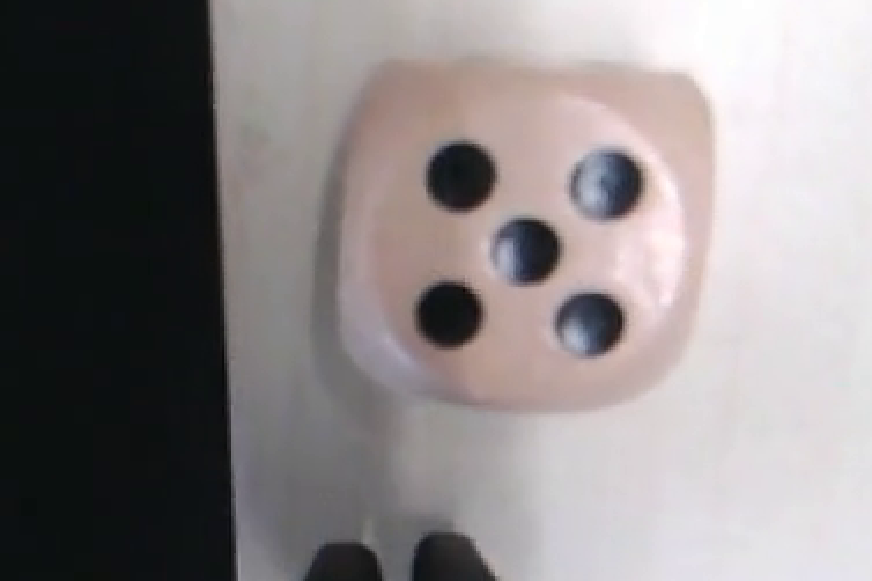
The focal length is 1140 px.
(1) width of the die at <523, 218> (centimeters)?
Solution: About 3.0 centimeters
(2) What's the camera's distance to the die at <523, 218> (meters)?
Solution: About 0.093 meters
